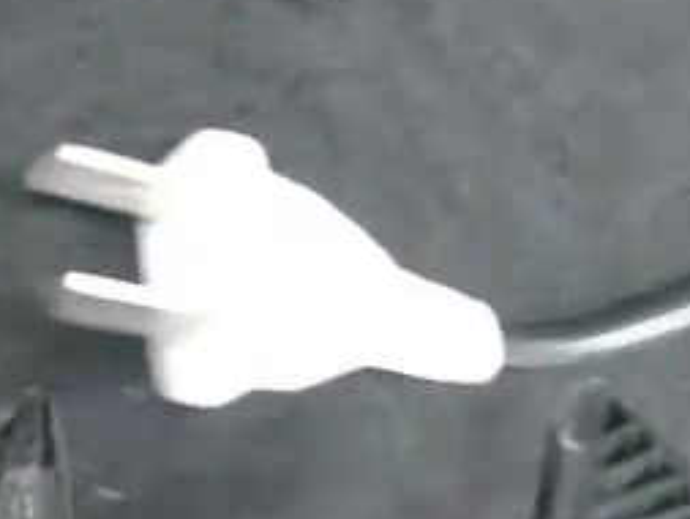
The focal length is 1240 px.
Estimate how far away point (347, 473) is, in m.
0.149
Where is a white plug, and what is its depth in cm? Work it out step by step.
Pixel: (268, 293)
Edge pixels: (254, 140), (277, 388)
Size in the image = √((277 − 254)² + (388 − 140)²) = 249 px
Real size ≈ 2.6 cm
Depth = focal length × real size ÷ size in the image = 1240 × 2.6 ÷ 249 = 12.9 cm
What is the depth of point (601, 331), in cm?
15.3
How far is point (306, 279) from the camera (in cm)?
12.4
